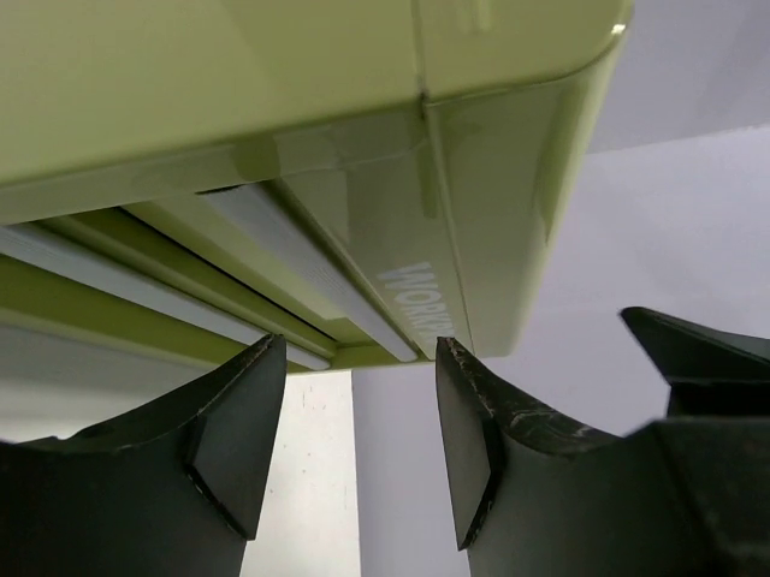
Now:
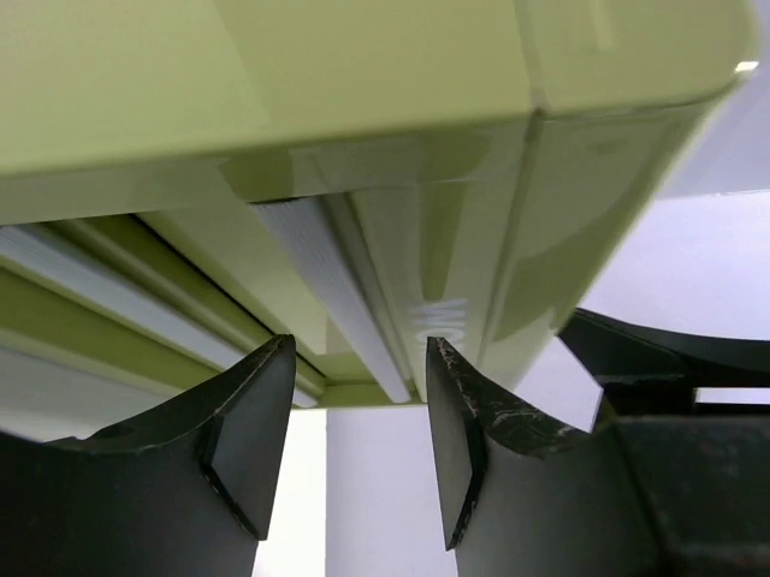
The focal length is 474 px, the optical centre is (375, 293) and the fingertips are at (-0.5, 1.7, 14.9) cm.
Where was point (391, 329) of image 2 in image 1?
[372, 294]
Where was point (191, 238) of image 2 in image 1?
[172, 222]
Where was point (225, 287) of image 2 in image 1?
[215, 262]
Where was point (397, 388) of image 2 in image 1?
[401, 348]
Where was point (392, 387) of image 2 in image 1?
[396, 347]
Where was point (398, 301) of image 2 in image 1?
[365, 269]
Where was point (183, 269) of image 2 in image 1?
[170, 249]
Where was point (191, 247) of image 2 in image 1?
[175, 229]
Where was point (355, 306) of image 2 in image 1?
[331, 275]
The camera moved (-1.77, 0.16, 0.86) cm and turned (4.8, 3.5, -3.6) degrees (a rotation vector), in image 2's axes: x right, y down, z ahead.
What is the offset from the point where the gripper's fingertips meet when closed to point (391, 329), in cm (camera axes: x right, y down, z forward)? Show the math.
Same point in image 1: (372, 294)
Lens distortion: small
Corrected for the turn = (372, 294) rotated by (-4.8, -3.5, 3.6) degrees = (342, 333)
Parallax in x = 342 - 391 = -49 px
Pixels from centre = 342 - 375 = -33 px
Depth = (focal length * move right - pixels from centre * move ahead) / parallax = (474 * (-1.77) - (-33) * 0.86) / (-49) = (-838.98 - (-28.38)) / (-49) = -810.6 / (-49) = 16.5 cm
Right of the camera = (x - centre x) * depth / focal length = (391 - 375) * 16.5 / 474 = 0.6 cm
Down from the camera = (y - centre y) * depth / focal length = (329 - 293) * 16.5 / 474 = 1.3 cm
From the fingertips = (right, down, depth) - fingertips = (0.6, 1.3, 16.5) - (-0.5, 1.7, 14.9) = (1.1, -0.4, 1.6) cm
Would closing now pinch that exact spot? maybe
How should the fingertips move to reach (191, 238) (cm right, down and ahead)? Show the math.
Same point in image 1: (172, 222)
Lens distortion: small
Corrected for the turn = (172, 222) rotated by (-4.8, -3.5, 3.6) degrees = (143, 247)
Parallax in x = 143 - 191 = -48 px
Pixels from centre = 143 - 375 = -232 px
Depth = (focal length * move right - pixels from centre * move ahead) / parallax = (474 * (-1.77) - (-232) * 0.86) / (-48) = (-838.98 - (-199.52)) / (-48) = -639.46 / (-48) = 13.3 cm
Right of the camera = (x - centre x) * depth / focal length = (191 - 375) * 13.3 / 474 = -5.2 cm
Down from the camera = (y - centre y) * depth / focal length = (238 - 293) * 13.3 / 474 = -1.5 cm
From the fingertips = (right, down, depth) - fingertips = (-5.2, -1.5, 13.3) - (-0.5, 1.7, 14.9) = (-4.7, -3.2, -1.6) cm
Would closing now pinch that exact spot? no
